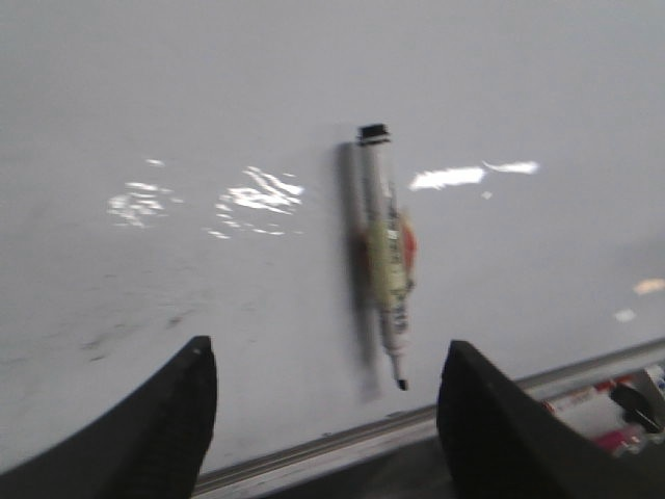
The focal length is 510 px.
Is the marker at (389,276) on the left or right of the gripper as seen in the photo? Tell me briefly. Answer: Going by the photo, right.
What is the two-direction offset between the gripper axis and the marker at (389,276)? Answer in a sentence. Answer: It's 3.0cm right and 3.8cm down.
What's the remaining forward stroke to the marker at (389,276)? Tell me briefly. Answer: Roughly 12.9cm ahead of the tips.
